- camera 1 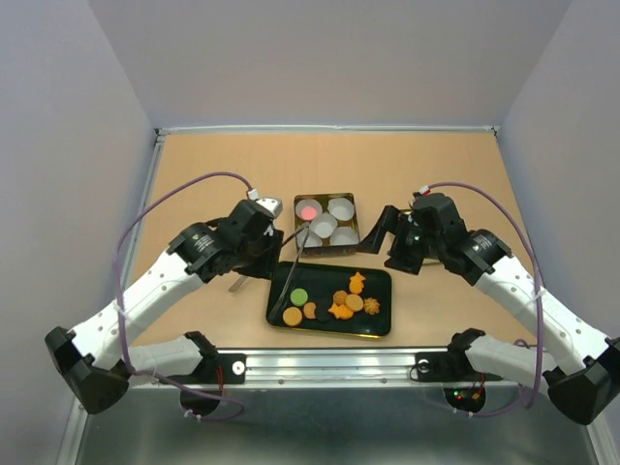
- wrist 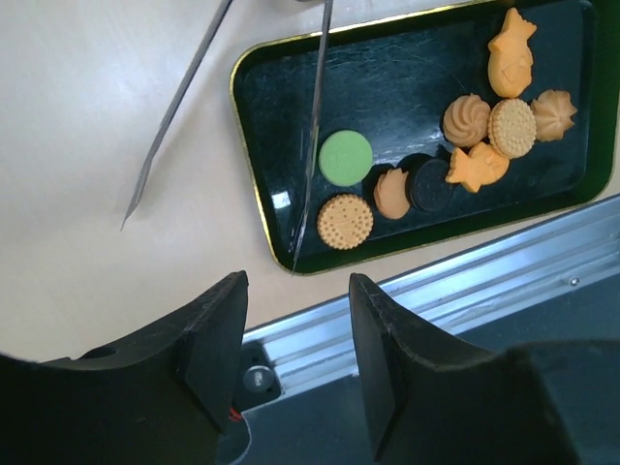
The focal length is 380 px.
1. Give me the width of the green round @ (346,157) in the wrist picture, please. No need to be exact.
4 cm
